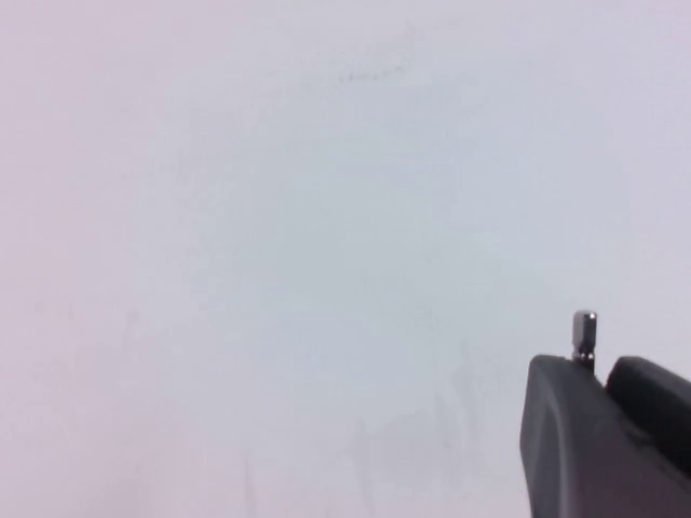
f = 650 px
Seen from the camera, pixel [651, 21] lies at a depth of 29 cm.
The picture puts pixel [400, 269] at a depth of 27 cm.
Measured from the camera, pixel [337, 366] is 27 cm away.
